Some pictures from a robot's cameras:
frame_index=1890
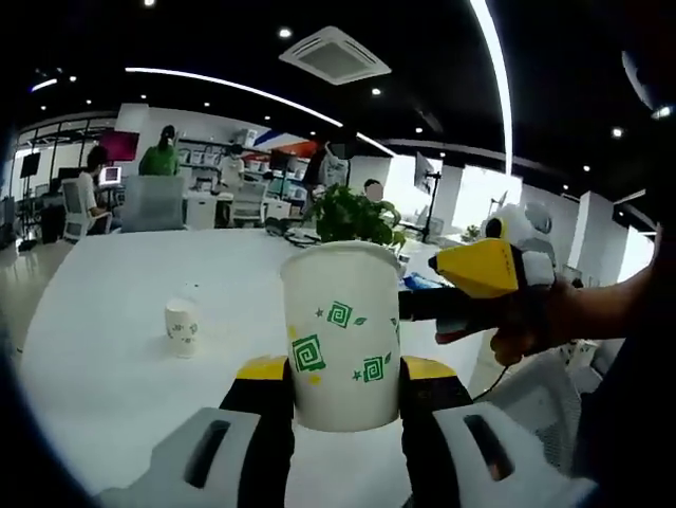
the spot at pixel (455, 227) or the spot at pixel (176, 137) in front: The spot at pixel (176, 137).
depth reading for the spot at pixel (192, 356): 0.27 metres.
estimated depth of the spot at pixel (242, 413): 0.05 metres.
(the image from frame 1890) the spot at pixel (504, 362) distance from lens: 0.14 metres.
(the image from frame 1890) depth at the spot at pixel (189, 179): 2.33 metres.
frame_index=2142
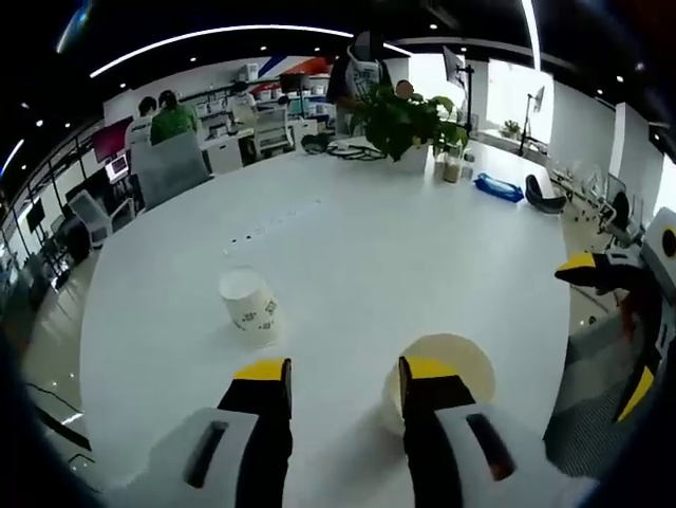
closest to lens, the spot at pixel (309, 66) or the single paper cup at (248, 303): The single paper cup at (248, 303).
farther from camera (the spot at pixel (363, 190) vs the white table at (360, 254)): The spot at pixel (363, 190).
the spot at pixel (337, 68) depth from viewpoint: 1.15 metres.
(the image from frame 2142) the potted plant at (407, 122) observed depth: 0.53 metres.
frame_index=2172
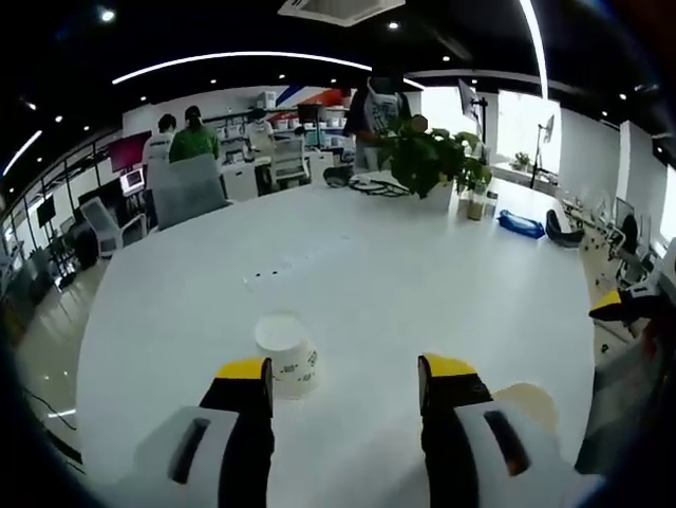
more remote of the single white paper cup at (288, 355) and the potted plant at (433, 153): The potted plant.
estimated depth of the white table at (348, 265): 0.43 metres.
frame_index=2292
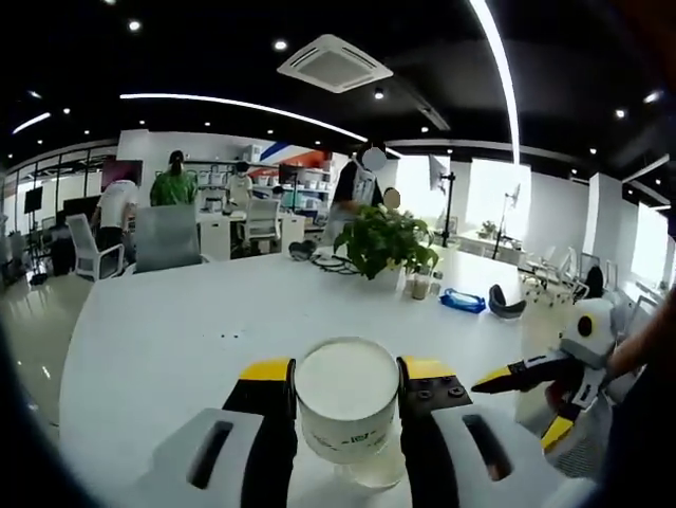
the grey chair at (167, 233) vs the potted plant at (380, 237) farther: The grey chair.
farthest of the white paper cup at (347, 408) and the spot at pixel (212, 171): The spot at pixel (212, 171).
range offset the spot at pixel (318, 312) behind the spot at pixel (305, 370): 0.55 metres.
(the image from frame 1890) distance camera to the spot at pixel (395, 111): 3.73 metres.
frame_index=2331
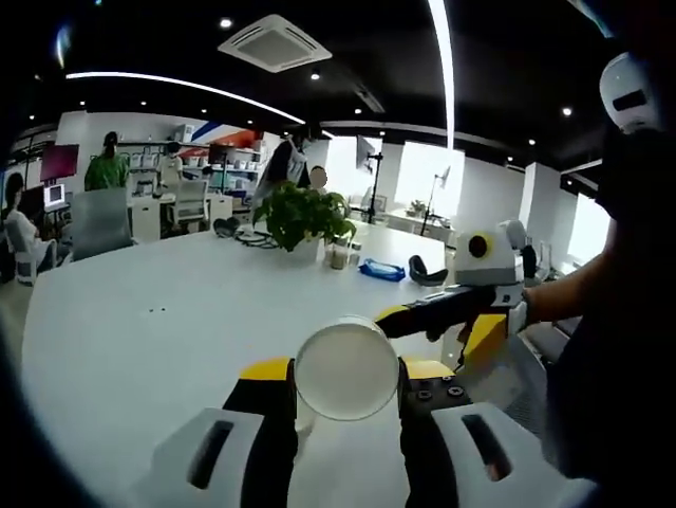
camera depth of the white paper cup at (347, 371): 0.09 metres.
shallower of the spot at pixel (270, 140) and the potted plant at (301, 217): The potted plant at (301, 217).
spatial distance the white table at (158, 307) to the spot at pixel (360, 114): 5.58 metres.
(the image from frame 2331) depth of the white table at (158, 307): 0.40 metres.
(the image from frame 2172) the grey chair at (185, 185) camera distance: 1.03 metres.
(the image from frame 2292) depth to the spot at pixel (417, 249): 0.75 metres.
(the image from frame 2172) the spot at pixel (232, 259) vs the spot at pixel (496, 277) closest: The spot at pixel (496, 277).
